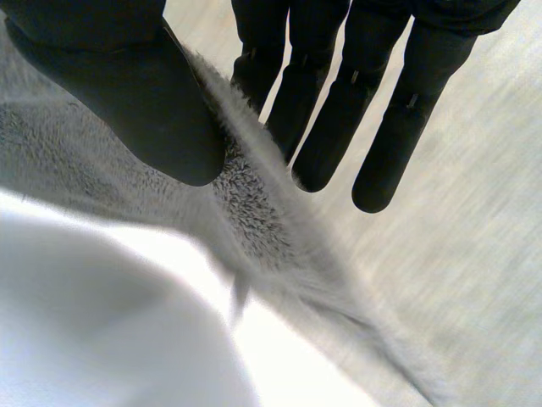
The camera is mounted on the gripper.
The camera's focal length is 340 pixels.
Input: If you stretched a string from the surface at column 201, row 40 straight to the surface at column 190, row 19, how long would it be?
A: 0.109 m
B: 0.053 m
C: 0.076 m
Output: B
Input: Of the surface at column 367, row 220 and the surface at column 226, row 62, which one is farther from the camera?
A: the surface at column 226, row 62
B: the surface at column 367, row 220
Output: A
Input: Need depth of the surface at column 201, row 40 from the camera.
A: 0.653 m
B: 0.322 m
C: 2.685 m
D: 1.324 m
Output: A
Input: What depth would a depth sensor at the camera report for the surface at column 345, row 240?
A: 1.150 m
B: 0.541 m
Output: B
